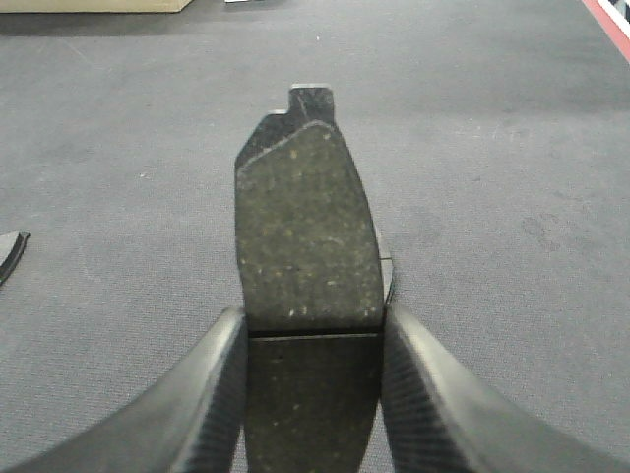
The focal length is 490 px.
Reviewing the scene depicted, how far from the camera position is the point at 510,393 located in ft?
1.114

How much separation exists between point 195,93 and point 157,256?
33.6 centimetres

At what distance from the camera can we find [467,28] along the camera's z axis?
823 millimetres

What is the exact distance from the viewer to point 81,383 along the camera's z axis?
0.372m

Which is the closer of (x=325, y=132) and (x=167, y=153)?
(x=325, y=132)

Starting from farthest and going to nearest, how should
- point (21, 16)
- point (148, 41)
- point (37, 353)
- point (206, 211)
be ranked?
point (21, 16), point (148, 41), point (206, 211), point (37, 353)

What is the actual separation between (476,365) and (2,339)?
38.1cm

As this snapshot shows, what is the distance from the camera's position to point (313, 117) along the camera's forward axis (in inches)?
4.78

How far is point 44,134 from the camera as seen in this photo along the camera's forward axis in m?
0.655

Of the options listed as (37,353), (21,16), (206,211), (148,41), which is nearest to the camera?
(37,353)

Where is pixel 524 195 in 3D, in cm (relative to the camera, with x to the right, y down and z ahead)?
(20.9, -2.5, 49.2)

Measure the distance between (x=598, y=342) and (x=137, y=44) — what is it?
0.835 meters

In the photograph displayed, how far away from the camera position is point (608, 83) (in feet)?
2.129

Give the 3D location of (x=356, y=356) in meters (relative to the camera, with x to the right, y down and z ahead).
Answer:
(0.010, 0.033, 0.118)

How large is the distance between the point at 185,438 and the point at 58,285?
436 mm

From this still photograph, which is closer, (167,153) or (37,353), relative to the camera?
(37,353)

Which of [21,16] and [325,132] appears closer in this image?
[325,132]

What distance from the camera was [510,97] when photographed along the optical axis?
0.642m

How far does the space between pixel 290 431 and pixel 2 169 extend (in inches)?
24.29

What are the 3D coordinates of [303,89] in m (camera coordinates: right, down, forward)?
(-0.003, -0.034, 0.124)

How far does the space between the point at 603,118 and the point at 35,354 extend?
25.24 inches

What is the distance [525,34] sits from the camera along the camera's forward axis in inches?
30.89

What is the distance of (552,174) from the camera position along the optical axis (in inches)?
20.20
